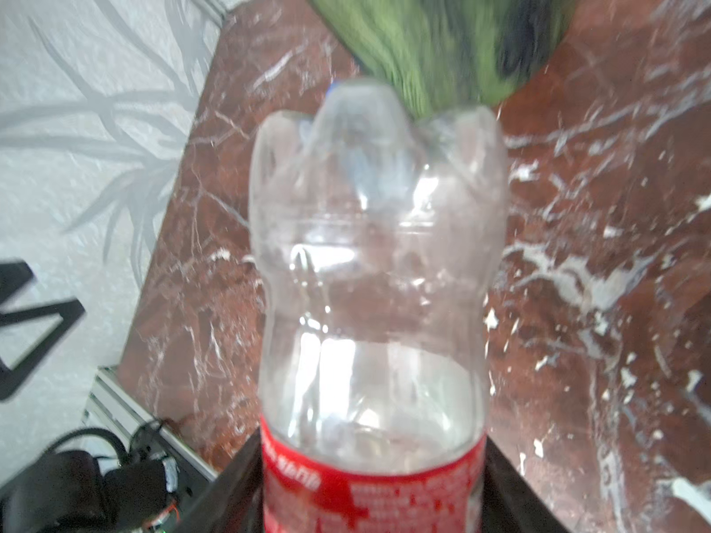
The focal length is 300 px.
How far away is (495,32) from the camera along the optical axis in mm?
201

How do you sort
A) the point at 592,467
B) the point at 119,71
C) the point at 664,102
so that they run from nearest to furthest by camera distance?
1. the point at 592,467
2. the point at 664,102
3. the point at 119,71

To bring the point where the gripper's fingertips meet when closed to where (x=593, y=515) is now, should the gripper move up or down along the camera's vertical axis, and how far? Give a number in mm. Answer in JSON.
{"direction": "down", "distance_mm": 86}

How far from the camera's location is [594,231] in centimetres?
20.1

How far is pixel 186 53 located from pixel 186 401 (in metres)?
0.647

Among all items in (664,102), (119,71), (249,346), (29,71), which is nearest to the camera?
(664,102)

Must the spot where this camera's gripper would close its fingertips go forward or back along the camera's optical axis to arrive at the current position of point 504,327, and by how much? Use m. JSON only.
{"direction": "forward", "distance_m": 0.125}

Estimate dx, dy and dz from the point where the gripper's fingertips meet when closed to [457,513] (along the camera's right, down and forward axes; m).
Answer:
(0.016, -0.011, -0.043)

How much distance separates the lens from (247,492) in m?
0.069

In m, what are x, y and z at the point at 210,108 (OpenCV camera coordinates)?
(-0.269, -0.275, 0.570)

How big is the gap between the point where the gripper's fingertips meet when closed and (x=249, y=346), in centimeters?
30.4

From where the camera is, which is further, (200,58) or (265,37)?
(200,58)

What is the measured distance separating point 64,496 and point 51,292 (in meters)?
0.378

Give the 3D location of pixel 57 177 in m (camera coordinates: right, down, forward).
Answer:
(-0.494, -0.138, 0.515)

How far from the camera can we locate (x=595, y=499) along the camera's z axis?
171 mm

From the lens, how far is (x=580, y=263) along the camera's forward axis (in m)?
0.202

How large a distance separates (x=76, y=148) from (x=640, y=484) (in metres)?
0.794

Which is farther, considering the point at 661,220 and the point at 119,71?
the point at 119,71

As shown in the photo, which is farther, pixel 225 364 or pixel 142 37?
pixel 142 37

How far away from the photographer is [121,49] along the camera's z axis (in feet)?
1.845

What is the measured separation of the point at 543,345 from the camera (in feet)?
0.665

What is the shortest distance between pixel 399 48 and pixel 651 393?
258mm

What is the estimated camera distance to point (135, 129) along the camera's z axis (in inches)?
23.29

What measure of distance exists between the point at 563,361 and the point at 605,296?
0.048 m

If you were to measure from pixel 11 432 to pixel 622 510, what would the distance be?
0.796 metres

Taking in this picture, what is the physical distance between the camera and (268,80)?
1.570 ft

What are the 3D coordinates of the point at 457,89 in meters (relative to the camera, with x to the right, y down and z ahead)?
(0.081, -0.132, 0.239)
